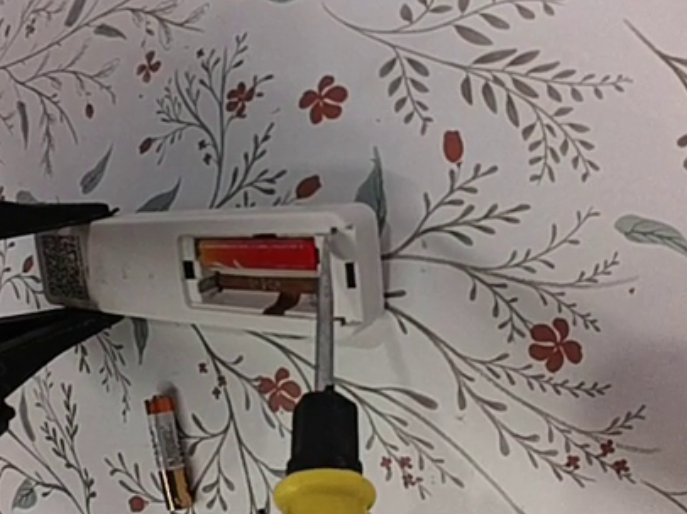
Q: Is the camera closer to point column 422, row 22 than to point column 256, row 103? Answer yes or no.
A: yes
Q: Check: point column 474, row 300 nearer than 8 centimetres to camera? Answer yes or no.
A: no
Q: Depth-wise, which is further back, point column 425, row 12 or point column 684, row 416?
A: point column 425, row 12
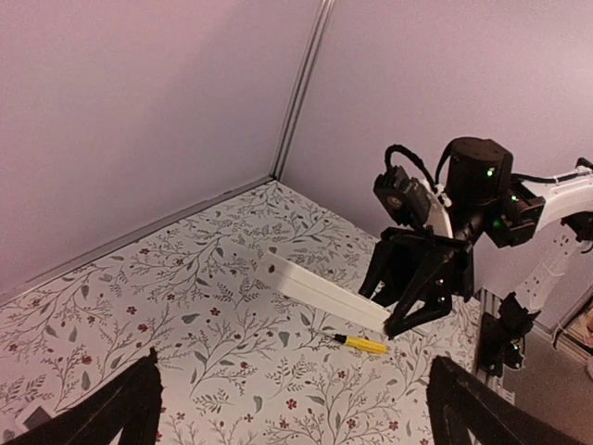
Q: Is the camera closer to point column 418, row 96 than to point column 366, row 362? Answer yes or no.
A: no
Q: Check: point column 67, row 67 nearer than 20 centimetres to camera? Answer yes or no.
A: no
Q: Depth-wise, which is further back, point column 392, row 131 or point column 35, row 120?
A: point column 392, row 131
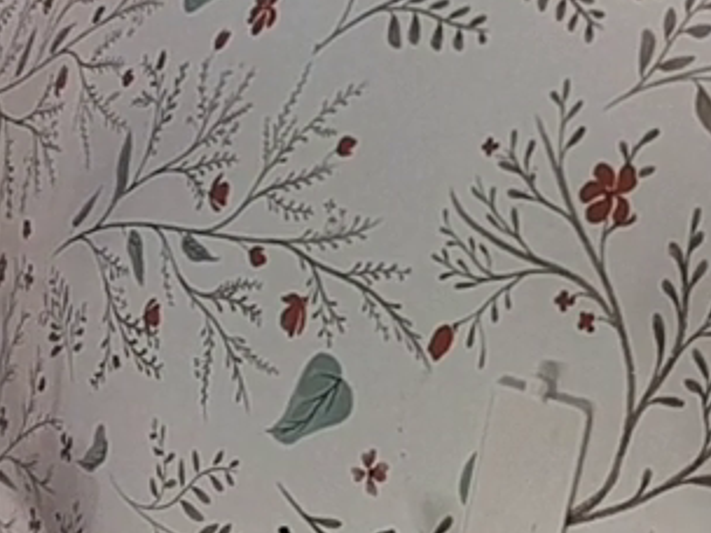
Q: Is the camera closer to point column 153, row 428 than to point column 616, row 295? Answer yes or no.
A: no
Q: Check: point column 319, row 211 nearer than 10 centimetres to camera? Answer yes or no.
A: no
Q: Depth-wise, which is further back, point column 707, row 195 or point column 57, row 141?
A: point column 57, row 141
